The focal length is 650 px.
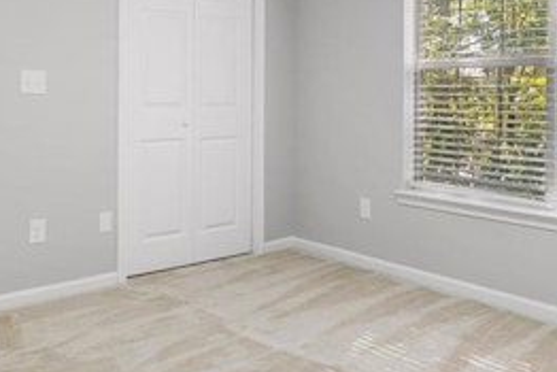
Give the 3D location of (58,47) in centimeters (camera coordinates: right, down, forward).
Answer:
(-123, -79, 365)

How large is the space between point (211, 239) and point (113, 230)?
74 cm

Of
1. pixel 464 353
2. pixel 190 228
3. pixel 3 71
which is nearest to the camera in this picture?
pixel 464 353

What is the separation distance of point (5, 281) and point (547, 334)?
278 centimetres

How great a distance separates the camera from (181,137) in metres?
4.27

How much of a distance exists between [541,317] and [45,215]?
2688 mm

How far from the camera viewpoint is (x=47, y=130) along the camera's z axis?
12.1 feet

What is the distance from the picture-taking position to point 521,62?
3267mm

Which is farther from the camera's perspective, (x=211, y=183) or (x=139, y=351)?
(x=211, y=183)

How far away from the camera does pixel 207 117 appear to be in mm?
4374

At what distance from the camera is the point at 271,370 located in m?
2.80

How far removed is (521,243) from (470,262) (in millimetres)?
358

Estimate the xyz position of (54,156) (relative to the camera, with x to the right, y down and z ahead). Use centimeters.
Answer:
(-124, -18, 372)

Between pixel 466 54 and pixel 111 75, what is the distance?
2088 mm

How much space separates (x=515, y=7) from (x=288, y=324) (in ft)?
6.64

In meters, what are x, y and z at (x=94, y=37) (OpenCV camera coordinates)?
(-1.07, -0.88, 3.77)

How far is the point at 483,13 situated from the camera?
3.46m

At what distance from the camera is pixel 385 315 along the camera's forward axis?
11.2 ft

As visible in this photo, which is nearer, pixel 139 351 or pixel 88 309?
pixel 139 351

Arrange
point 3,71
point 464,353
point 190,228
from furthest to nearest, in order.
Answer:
point 190,228 > point 3,71 > point 464,353

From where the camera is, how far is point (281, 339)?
3.15 metres

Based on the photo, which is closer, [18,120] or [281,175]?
[18,120]

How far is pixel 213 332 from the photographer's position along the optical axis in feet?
10.6
